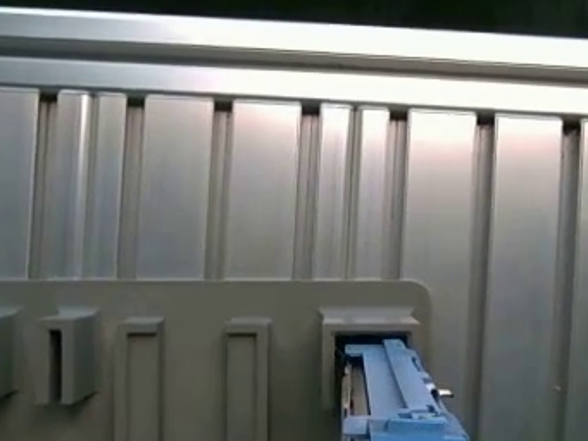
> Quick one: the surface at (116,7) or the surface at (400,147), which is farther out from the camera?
The surface at (116,7).
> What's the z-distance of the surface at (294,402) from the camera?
Roughly 297 mm.
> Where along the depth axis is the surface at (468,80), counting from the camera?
Roughly 307 mm.
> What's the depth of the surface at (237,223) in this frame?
Roughly 311 mm.
